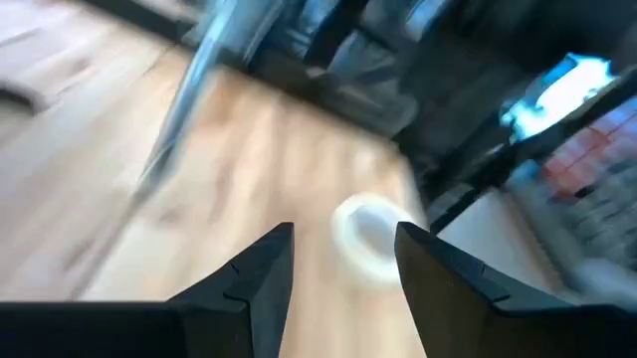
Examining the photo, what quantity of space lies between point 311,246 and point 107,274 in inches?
7.93

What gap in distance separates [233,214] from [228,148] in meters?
0.109

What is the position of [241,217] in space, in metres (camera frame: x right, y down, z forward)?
(-0.088, 0.039, 0.358)

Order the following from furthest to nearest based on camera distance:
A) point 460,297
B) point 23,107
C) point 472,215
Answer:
point 472,215
point 23,107
point 460,297

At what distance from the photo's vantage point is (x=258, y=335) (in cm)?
6.5

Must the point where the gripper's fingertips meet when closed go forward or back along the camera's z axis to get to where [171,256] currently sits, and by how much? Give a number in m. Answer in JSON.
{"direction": "forward", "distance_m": 0.177}

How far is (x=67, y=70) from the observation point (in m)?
0.379

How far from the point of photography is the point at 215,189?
36.6 cm

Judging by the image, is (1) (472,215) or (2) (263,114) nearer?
(2) (263,114)

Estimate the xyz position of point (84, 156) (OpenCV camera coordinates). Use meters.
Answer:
(-0.231, -0.025, 0.312)

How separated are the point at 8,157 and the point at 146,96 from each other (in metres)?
0.174

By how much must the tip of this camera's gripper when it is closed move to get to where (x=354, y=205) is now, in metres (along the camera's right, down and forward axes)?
(0.033, 0.010, 0.301)

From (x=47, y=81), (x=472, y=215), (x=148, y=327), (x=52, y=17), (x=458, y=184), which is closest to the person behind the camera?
(x=148, y=327)

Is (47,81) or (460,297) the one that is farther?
(47,81)

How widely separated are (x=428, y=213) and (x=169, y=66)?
0.595 metres

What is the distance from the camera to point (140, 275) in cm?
26.2

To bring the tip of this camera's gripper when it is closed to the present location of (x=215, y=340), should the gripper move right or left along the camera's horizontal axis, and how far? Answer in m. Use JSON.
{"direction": "left", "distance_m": 0.025}

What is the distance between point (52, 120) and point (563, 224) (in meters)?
3.685

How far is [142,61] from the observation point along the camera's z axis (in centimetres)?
46.5

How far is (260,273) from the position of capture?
2.71 inches

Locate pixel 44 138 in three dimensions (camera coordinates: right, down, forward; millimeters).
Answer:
(-264, -41, 304)

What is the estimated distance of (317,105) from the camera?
24.38 inches

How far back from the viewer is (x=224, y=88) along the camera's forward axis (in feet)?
1.722

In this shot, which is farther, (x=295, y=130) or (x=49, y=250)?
(x=295, y=130)

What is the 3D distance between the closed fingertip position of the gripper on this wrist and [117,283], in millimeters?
228

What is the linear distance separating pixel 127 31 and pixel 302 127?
310 millimetres

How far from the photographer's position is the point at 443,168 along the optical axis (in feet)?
2.235
